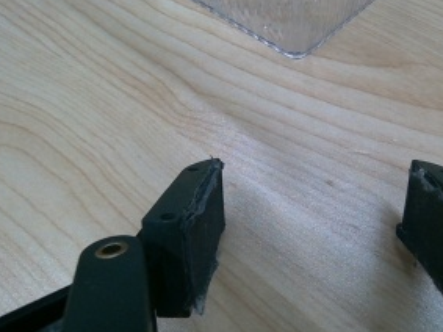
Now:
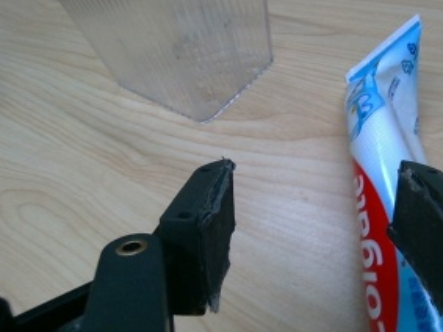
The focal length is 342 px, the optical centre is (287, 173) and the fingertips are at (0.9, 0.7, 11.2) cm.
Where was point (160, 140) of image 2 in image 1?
[224, 73]
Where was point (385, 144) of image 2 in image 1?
out of view
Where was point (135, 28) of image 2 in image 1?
out of view
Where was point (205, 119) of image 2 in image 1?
[297, 52]
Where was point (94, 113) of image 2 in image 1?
[115, 13]
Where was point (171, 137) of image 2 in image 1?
[242, 71]
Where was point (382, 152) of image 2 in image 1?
out of view
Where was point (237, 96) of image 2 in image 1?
[343, 25]
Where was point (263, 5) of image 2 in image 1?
out of view
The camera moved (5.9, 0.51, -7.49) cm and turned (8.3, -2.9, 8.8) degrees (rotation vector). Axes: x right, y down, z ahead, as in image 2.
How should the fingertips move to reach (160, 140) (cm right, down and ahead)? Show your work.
Same point in image 1: (224, 73)
Lens distortion: small
With the camera's turn undone = (224, 73) rotated by (-8.3, 2.9, -8.8) degrees = (233, 134)
Parallax in x = 233 − 160 = 73 px
Pixels from centre = 233 − 287 = -54 px
Depth = (focal length × move right − pixels from centre × move ahead) / parallax = (342 × 5.9 − (-54) × (-7.49)) / 73 = (2017.8 − 404.46) / 73 = 1613.34 / 73 = 22.1 cm
Right of the camera = (x − centre x) × depth / focal length = (160 − 287) × 22.1 / 342 = -8.2 cm
Down from the camera = (y − centre y) × depth / focal length = (140 − 173) × 22.1 / 342 = -2.1 cm
From the fingertips = (right, down, depth) − fingertips = (-8.2, -2.1, 22.1) − (0.9, 0.7, 11.2) = (-9.1, -2.8, 10.9) cm
Would the fingertips close on that exact spot? no
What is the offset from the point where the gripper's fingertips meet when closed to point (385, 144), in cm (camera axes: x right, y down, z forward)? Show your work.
Same point in image 1: out of view, so can't triangulate
Depth by eye ≈ 14.6 cm
Right of the camera = (x − centre x) × depth / focal length = (385 − 287) × 14.6 / 342 = 4.2 cm
Down from the camera = (y − centre y) × depth / focal length = (144 − 173) × 14.6 / 342 = -1.2 cm
From the fingertips = (right, down, depth) − fingertips = (4.2, -1.2, 14.6) − (0.9, 0.7, 11.2) = (3.3, -1.9, 3.4) cm
Would the fingertips close on that exact spot? no
